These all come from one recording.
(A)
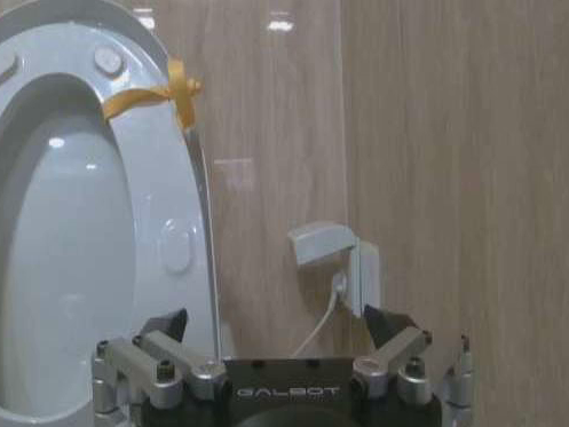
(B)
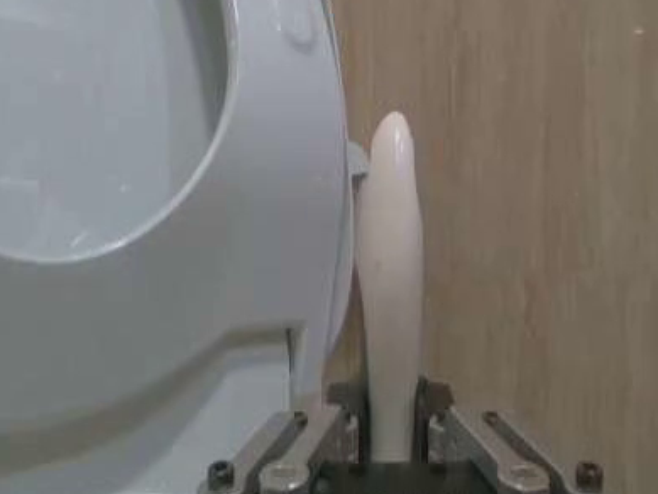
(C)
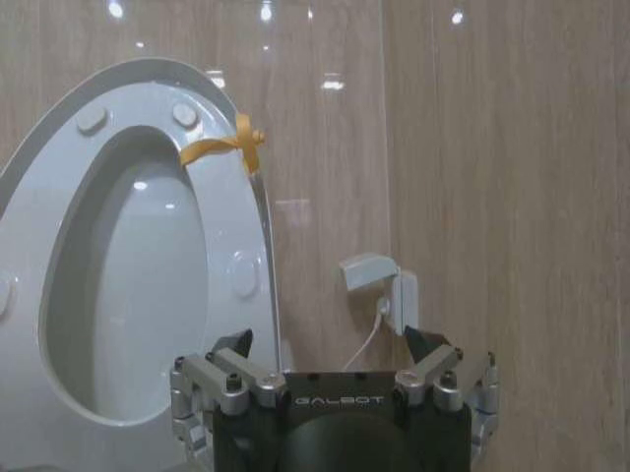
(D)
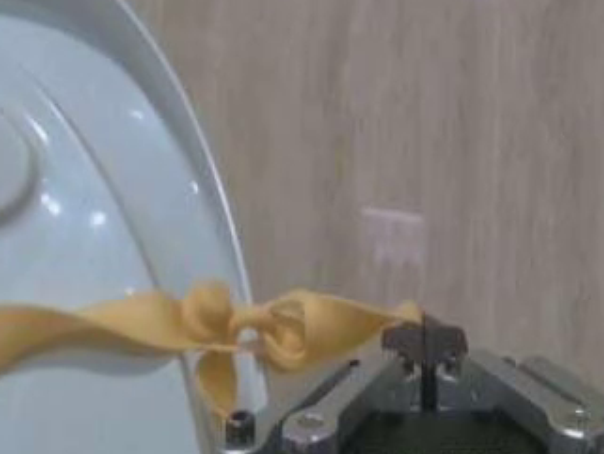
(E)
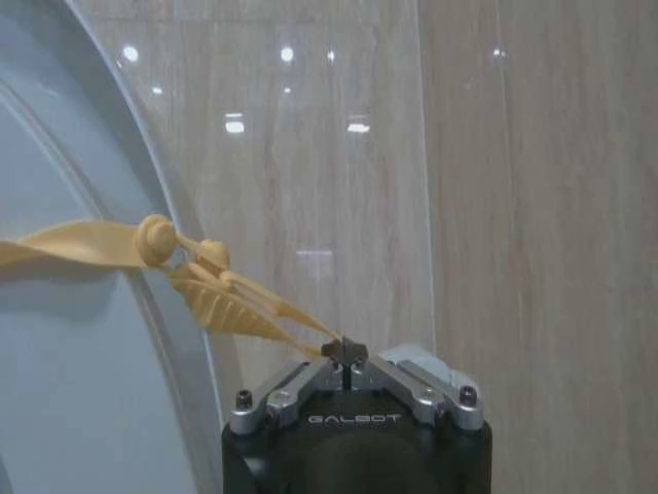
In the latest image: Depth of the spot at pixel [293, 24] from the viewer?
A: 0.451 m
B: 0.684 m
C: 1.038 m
B
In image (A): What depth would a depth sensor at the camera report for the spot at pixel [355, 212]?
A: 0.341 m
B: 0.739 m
B
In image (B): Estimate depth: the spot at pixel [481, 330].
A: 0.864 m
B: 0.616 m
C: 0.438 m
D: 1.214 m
B
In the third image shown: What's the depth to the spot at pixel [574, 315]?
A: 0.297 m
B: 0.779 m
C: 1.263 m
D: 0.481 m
A
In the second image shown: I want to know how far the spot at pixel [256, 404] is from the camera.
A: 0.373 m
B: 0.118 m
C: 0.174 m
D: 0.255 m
A
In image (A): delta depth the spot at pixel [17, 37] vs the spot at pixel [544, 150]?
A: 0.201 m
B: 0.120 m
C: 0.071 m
B
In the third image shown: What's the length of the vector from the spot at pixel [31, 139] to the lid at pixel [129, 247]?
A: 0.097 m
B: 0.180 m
B
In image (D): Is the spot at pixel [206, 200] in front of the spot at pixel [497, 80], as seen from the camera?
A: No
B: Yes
B
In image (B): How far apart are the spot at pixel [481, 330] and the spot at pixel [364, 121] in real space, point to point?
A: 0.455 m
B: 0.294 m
B
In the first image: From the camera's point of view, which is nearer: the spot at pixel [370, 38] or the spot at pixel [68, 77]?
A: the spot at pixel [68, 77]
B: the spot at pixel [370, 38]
A
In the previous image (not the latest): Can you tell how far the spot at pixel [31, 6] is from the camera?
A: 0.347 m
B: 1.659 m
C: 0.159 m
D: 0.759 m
A
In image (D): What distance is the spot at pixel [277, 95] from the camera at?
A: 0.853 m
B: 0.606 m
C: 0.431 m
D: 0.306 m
B
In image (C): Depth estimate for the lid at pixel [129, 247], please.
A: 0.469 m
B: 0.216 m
A
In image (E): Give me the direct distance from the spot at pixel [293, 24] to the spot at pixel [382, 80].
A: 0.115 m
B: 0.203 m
B
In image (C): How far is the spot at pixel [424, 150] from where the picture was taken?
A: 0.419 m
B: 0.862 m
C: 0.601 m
C
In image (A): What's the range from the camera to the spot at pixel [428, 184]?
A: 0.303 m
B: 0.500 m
B
